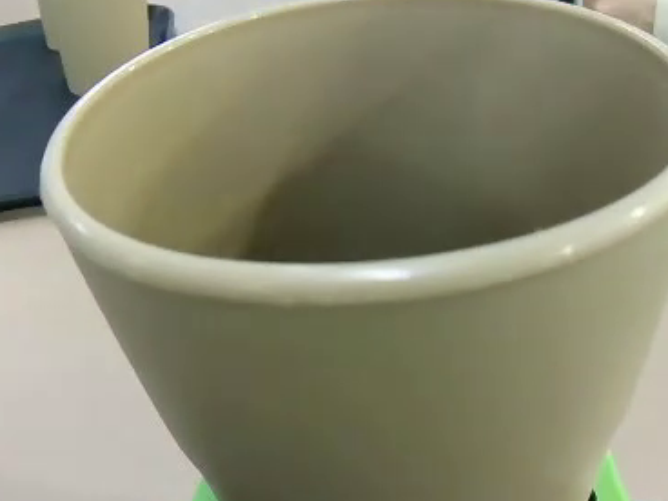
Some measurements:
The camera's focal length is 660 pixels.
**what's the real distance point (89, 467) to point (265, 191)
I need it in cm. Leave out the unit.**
15.8

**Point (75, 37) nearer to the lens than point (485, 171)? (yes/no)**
No.

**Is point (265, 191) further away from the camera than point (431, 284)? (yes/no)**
Yes.

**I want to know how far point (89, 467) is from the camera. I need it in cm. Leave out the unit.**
22.1

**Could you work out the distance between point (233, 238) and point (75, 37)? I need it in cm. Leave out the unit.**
38.3

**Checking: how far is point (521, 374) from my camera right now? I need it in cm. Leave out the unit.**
5.7

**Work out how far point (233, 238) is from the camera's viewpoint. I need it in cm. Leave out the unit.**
11.4

